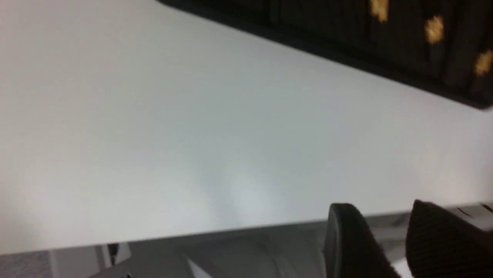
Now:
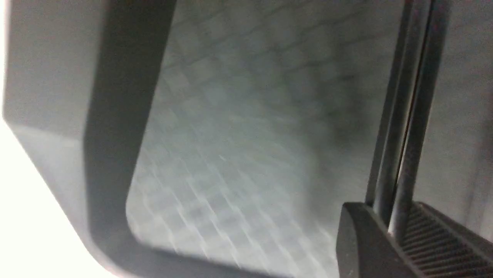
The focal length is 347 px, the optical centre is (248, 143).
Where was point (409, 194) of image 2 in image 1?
moved
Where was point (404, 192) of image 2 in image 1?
moved
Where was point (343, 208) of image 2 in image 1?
on the gripper
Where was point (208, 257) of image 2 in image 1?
out of view
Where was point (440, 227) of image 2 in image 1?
on the gripper
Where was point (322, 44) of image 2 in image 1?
out of view
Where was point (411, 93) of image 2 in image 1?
out of view
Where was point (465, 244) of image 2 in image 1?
on the gripper
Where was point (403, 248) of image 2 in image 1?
on the gripper
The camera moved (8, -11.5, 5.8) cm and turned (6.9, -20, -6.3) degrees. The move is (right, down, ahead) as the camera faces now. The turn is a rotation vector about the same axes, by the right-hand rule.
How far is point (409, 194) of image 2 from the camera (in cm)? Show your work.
Match in image 1: it moved, so can't triangulate
Depth: about 11.2 cm
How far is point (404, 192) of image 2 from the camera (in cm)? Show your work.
Match in image 1: it moved, so can't triangulate
Depth: about 11.1 cm
